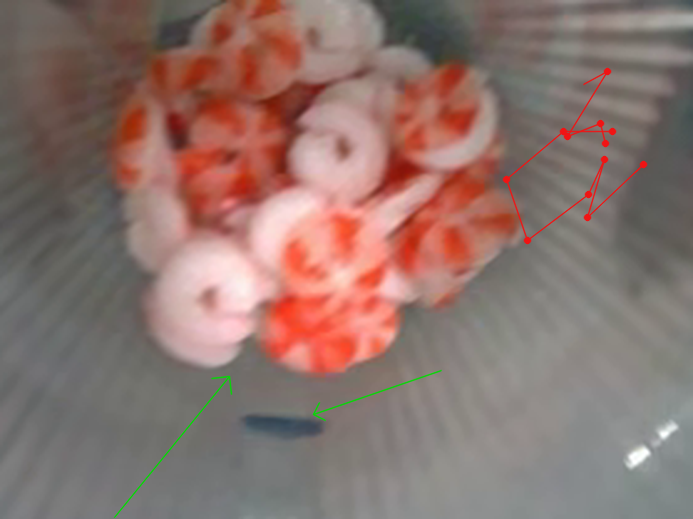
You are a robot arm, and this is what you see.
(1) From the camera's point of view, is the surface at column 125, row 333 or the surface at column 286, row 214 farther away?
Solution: The surface at column 125, row 333
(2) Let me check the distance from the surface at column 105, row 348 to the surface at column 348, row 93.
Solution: 6.3 cm
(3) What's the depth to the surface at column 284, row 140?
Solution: 13.0 cm
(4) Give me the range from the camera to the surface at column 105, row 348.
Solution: 14.8 cm
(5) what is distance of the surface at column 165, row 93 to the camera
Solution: 13.1 cm
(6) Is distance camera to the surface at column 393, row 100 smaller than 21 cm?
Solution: Yes
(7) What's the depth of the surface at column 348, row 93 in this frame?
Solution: 12.9 cm
